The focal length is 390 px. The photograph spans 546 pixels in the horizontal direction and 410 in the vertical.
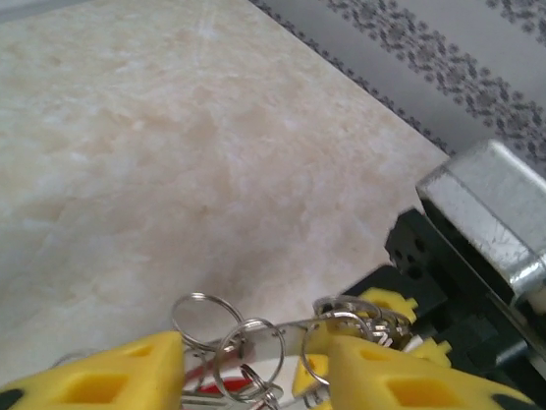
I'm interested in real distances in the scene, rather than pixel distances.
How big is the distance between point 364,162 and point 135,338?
0.376 m

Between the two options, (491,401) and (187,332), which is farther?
(187,332)

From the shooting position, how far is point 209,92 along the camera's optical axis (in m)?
0.511

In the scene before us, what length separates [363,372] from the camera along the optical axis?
72mm

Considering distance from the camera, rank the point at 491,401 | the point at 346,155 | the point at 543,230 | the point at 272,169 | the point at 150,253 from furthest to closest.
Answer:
the point at 346,155, the point at 272,169, the point at 150,253, the point at 543,230, the point at 491,401

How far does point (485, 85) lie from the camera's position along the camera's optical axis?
0.615 meters

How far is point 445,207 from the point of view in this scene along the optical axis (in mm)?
126

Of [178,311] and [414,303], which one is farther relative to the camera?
[178,311]

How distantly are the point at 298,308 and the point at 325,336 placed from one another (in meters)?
0.223

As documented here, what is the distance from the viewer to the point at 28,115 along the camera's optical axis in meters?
0.393

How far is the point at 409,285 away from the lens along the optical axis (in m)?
0.168

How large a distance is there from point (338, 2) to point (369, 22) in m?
0.067

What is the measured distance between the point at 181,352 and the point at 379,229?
0.423 meters

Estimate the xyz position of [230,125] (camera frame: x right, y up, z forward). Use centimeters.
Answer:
(-5.5, 10.1, 49.1)

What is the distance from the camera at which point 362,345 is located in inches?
3.31

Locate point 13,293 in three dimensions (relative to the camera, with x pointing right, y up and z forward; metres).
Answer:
(-0.209, -0.071, 0.297)

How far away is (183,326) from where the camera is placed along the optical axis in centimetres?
33.2

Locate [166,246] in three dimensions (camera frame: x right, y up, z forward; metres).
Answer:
(-0.103, -0.040, 0.369)

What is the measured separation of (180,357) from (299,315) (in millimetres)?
304

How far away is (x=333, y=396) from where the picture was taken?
0.088 meters

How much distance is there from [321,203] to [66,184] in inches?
11.10

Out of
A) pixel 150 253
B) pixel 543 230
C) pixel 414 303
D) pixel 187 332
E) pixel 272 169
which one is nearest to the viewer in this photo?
pixel 543 230
